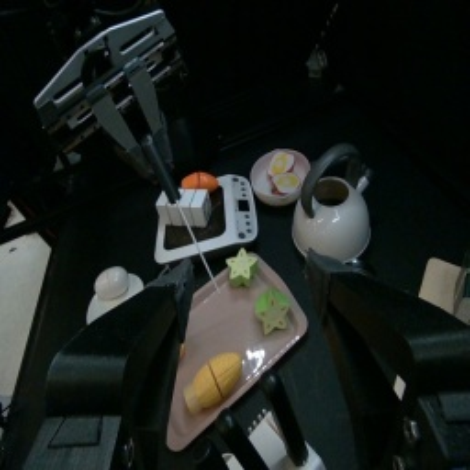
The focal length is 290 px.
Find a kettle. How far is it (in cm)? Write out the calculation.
Pixel: (331, 213)
Edges: (299, 201), (365, 203)
Size in the image = √((365 − 299)² + (203 − 201)²) = 66 px
Physical size ≈ 11.0 cm
Distance from the camera = focal length × physical size / size in the image = 290 × 11.0 / 66 = 48.3 cm
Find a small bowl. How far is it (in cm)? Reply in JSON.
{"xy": [259, 180], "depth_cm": 64.8}
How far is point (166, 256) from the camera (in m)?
0.538
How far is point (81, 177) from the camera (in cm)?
85.2
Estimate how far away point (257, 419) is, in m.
0.365
